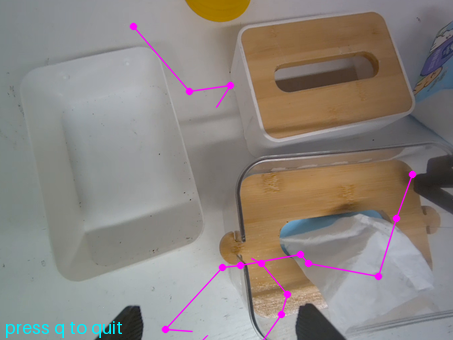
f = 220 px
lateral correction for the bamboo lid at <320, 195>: 85 millimeters to the right
